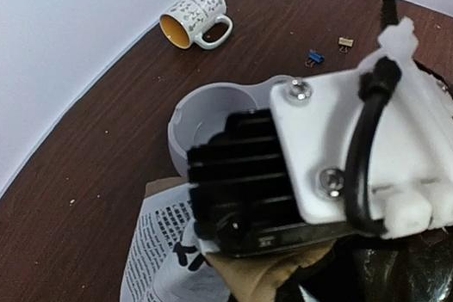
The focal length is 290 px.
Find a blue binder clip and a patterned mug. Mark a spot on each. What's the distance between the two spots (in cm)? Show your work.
Blue binder clip: at (313, 58), depth ≈ 51.2 cm
Patterned mug: at (199, 10), depth ≈ 52.6 cm
Difference in the image plane ≈ 23.6 cm
Depth difference = 52.6 − 51.2 = 1.4 cm
Straight-line distance = √(difference in the image plane² + depth difference²) = √(23.6² + 1.4²) = 23.6 cm
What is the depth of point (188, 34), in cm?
51.7
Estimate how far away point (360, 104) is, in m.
0.066
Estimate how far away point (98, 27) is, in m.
0.538
